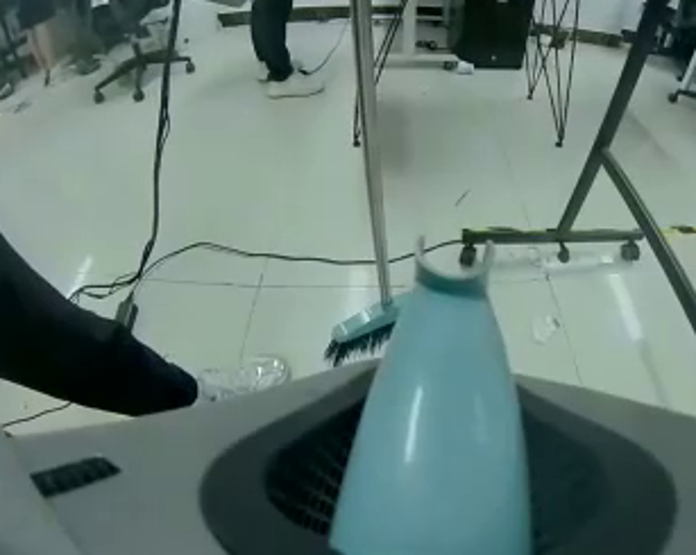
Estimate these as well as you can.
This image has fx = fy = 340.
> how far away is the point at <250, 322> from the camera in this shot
923 mm or so.
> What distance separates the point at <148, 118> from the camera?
Approximately 1645 mm.
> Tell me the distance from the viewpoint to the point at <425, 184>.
Close to 1129 mm.
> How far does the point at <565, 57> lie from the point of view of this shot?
Close to 1704 mm.
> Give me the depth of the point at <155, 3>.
Depth: 1599 mm.
